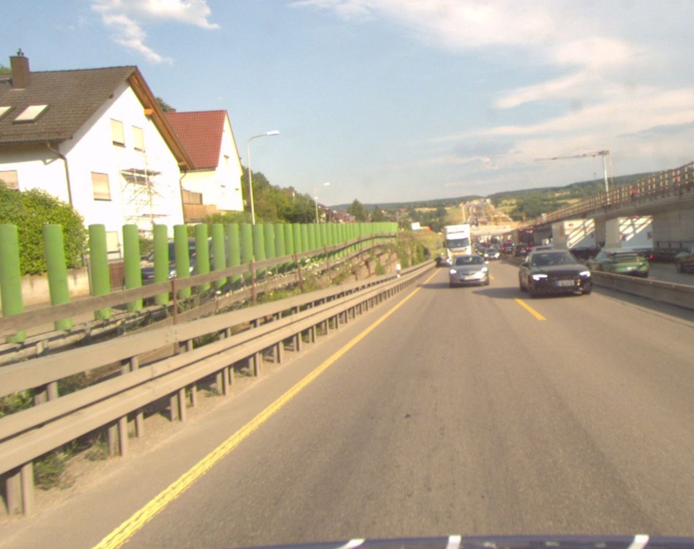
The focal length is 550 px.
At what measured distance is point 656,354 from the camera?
24.6ft

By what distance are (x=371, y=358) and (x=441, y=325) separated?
12.5ft

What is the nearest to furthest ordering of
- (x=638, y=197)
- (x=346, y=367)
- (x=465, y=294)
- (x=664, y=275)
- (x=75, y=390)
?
(x=75, y=390), (x=346, y=367), (x=465, y=294), (x=664, y=275), (x=638, y=197)

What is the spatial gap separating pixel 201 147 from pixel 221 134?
6.49 feet

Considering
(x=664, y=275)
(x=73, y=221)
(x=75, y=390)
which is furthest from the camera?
(x=664, y=275)

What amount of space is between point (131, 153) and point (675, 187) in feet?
109

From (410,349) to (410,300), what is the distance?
10.7 m

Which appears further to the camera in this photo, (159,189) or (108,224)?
(159,189)

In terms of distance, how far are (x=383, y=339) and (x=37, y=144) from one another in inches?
766

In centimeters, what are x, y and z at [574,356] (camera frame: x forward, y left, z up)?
(785, -348, -125)

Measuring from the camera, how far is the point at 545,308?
14324 mm

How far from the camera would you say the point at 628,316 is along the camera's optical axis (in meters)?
11.5

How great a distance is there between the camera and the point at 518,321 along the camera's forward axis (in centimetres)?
1217

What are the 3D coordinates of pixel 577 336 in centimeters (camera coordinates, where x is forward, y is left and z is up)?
(969, -436, -116)

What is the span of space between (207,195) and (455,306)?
113 feet

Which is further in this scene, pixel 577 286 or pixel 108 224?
pixel 108 224

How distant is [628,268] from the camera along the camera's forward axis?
1918 cm

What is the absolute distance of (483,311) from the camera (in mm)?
14823

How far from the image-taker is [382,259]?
86.1 ft

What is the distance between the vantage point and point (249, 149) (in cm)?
3305

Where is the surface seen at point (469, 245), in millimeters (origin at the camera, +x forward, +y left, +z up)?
(53270, -12506, 2790)

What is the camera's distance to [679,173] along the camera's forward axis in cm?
3292

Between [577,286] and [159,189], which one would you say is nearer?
[577,286]
